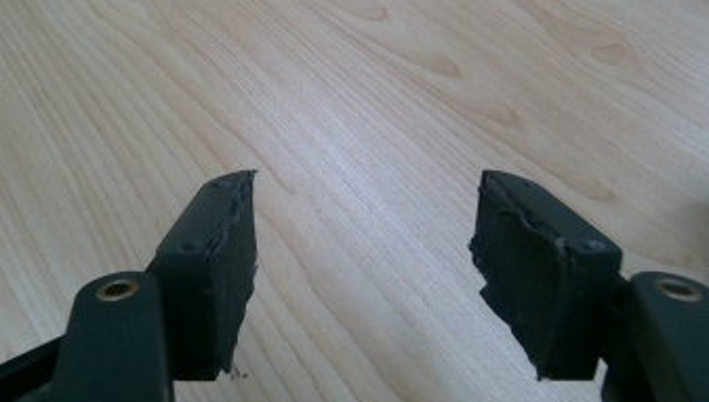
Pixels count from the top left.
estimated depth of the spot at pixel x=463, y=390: 160 mm
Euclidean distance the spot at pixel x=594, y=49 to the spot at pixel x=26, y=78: 283 mm
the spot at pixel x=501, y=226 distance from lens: 91 mm
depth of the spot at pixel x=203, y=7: 239 mm
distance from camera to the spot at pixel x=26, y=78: 227 mm
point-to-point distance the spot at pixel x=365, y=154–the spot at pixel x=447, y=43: 72 mm
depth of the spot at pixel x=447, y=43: 219 mm
